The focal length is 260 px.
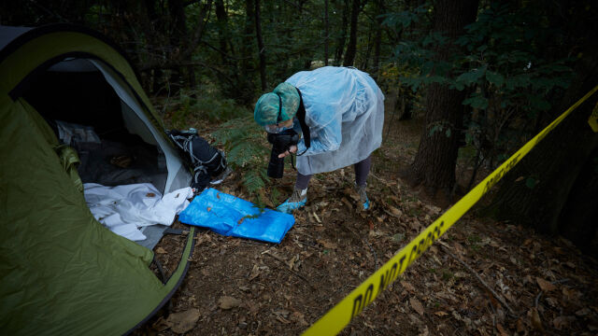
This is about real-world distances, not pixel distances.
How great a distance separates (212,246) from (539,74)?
3648 millimetres

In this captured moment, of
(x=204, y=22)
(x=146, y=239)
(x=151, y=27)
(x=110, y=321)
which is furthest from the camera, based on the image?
(x=204, y=22)

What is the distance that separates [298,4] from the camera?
851 centimetres

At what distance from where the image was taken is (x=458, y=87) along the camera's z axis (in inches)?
103

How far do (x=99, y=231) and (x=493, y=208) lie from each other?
415 centimetres

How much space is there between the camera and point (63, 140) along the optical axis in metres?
3.39

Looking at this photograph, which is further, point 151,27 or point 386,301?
point 151,27

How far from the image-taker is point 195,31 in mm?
5719

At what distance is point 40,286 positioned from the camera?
5.16 feet

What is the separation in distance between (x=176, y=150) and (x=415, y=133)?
8077 millimetres

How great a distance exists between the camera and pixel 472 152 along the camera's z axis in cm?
472

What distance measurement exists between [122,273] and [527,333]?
302 centimetres

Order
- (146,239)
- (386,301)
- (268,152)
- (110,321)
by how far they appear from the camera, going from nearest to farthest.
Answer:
(110,321)
(386,301)
(146,239)
(268,152)

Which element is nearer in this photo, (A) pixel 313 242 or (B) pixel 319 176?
(A) pixel 313 242

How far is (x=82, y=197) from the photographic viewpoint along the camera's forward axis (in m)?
2.08

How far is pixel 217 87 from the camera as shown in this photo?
7.45 metres

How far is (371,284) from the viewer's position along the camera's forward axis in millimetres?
1069

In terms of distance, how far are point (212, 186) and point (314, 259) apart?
1.68 metres

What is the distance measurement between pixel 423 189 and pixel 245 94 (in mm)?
5012

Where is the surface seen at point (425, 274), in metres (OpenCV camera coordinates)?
(1.15, 0.97, 2.33)

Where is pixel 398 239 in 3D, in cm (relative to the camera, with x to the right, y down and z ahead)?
(102, 74, 264)

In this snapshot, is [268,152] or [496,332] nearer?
[496,332]

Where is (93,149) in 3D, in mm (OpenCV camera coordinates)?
(-2922, -260, 3654)
